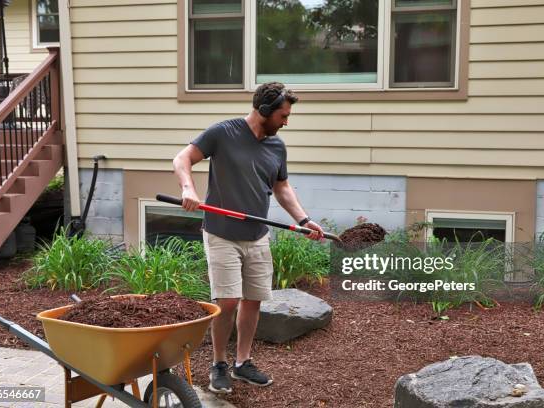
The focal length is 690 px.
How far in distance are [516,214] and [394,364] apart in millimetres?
3012

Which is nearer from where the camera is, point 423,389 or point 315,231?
point 423,389

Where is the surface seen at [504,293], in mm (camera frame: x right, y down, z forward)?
(1849, 712, 5465)

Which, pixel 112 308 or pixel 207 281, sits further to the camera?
pixel 207 281

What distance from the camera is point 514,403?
3.04m

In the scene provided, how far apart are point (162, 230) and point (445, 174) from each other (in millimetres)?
3244

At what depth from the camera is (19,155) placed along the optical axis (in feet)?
25.9

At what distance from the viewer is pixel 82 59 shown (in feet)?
26.0

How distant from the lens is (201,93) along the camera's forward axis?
7496 mm

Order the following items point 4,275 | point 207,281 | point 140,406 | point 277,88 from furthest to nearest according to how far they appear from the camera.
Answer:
point 4,275, point 207,281, point 277,88, point 140,406

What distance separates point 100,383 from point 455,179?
472 centimetres

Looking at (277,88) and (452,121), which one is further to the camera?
(452,121)

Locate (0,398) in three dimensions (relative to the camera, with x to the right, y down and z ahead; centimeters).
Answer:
(-159, 114, 404)

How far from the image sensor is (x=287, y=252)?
6.14 meters

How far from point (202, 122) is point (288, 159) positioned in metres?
1.05

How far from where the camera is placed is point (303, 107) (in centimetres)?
723

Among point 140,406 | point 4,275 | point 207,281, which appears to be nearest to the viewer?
point 140,406

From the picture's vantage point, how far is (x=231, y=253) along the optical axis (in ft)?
12.8

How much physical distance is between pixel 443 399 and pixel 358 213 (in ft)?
13.4

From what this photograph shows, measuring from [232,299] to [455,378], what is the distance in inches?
50.4

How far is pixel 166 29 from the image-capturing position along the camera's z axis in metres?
7.59

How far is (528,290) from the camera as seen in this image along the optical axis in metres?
5.46

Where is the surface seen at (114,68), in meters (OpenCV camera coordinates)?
(-1.78, -1.53, 7.80)
